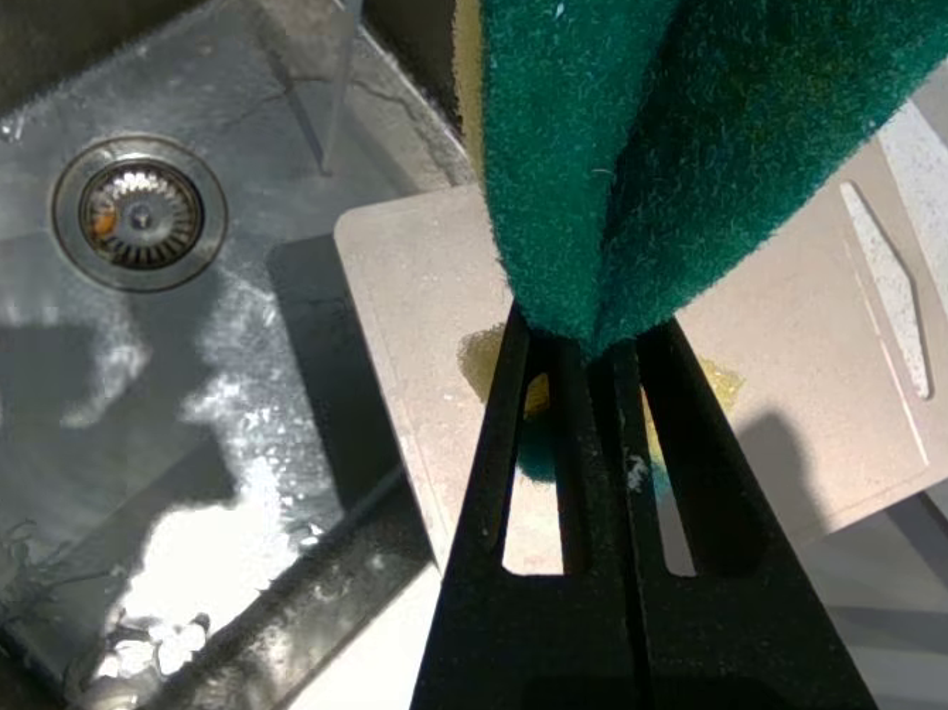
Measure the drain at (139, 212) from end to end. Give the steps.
Physical span ≈ 11.3 cm
Opposite edges: (54, 212), (225, 212)
Apparent span = 225 - 54 = 171 px
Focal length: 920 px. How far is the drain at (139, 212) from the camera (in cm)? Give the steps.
Depth = focal length · physical span / apparent span = 920 · 11.3 / 171 = 60.8 cm
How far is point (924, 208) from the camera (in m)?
0.636
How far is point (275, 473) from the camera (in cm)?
63.1
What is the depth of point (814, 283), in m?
0.573
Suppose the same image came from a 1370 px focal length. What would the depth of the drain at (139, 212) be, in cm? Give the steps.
Depth = focal length · physical span / apparent span = 1370 · 11.3 / 171 = 90.5 cm
